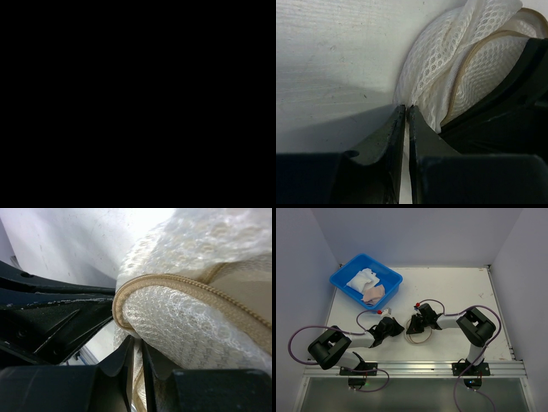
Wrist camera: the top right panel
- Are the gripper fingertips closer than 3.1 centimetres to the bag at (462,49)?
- no
